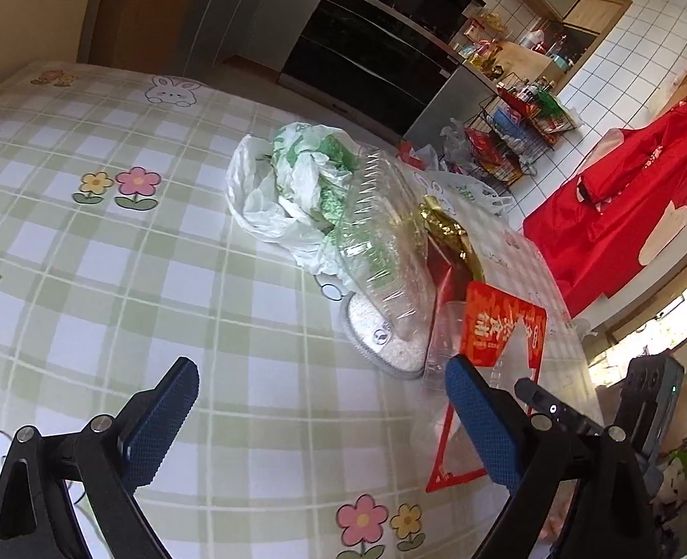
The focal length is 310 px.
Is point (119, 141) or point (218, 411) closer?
point (218, 411)

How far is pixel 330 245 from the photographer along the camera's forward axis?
250 millimetres

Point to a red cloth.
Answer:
(627, 195)

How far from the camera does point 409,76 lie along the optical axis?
164.3 centimetres

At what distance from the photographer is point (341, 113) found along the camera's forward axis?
73.74 inches

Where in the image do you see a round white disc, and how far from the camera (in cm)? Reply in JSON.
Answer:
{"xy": [388, 343], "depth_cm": 24.7}

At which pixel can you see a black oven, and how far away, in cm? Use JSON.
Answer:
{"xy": [373, 48], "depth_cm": 151.3}

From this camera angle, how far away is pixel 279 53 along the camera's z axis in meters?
1.544

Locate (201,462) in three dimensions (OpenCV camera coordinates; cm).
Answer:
(-8.0, 10.7, 14.5)

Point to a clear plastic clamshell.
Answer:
(383,236)

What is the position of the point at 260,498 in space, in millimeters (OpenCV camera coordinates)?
(-47, 132, 150)

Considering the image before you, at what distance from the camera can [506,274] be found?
1.721ft

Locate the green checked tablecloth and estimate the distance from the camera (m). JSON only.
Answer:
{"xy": [170, 287], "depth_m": 0.194}

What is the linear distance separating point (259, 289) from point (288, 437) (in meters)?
0.112

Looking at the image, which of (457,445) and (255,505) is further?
(457,445)

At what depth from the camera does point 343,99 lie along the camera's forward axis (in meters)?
1.809

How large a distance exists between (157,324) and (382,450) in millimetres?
184

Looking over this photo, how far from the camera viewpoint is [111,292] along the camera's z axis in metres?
0.166

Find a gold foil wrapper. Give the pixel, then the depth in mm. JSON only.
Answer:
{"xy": [449, 231], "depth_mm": 286}

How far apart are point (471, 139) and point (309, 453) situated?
1.693 meters

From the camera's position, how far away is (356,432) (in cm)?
21.0

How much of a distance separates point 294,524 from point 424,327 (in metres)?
0.186

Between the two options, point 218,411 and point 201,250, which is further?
point 201,250
